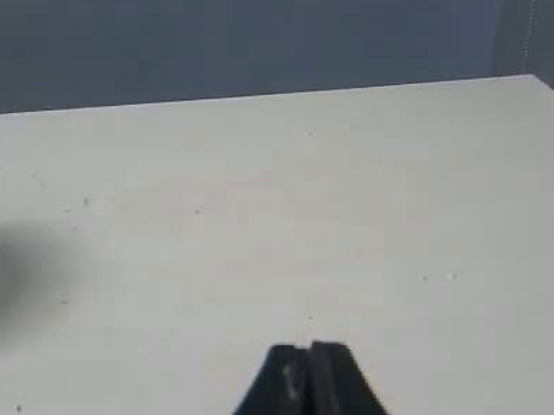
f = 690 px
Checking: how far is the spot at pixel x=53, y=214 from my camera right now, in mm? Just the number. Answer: 514
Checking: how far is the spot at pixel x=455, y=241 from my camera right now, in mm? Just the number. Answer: 467
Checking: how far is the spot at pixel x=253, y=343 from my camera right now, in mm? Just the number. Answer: 389
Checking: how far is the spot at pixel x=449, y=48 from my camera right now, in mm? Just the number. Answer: 997
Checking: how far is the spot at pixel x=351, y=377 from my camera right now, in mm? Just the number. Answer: 101
